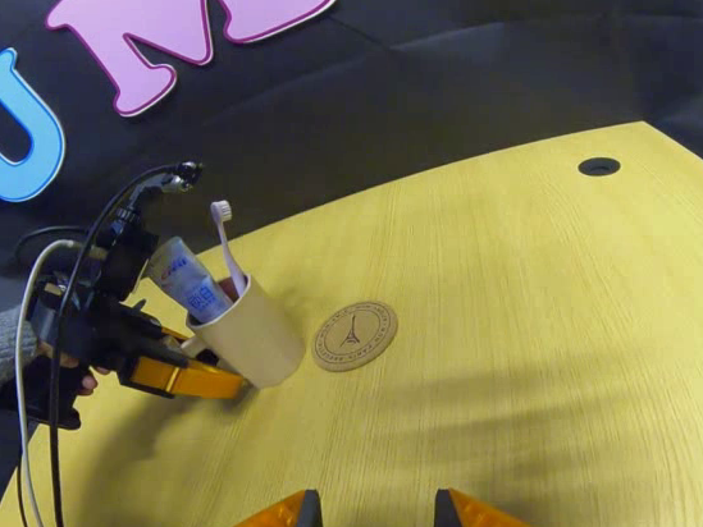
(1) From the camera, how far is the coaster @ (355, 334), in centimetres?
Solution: It's about 38.3 centimetres away.
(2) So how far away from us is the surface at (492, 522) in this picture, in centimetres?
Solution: 10.4 centimetres.
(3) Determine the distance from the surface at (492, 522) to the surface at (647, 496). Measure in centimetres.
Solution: Best guess: 13.0 centimetres.
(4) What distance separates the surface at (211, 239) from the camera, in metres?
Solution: I'd estimate 0.750 metres.
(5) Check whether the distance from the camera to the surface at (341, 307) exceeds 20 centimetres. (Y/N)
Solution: Y
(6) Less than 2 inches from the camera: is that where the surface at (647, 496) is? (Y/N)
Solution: N
